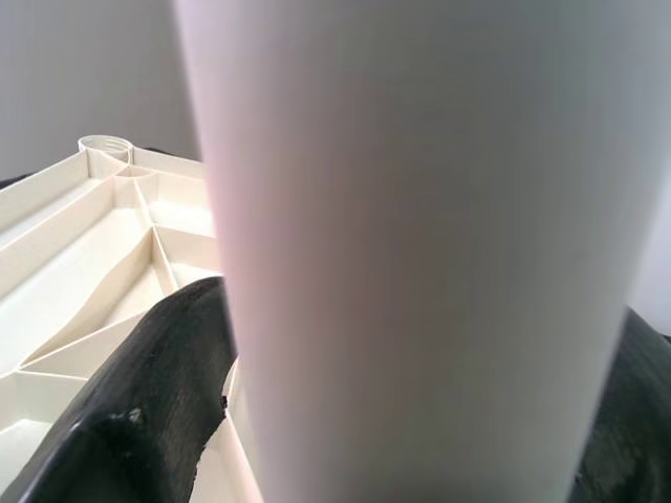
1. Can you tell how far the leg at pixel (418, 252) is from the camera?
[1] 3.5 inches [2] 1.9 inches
2
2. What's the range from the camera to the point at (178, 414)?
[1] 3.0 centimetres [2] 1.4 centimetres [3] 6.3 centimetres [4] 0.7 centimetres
3
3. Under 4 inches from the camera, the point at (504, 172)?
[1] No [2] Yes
2
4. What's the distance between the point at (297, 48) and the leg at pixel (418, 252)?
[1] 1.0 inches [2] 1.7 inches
1
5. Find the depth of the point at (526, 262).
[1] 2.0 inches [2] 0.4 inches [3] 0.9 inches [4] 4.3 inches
1
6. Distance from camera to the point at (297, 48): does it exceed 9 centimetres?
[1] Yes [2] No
2
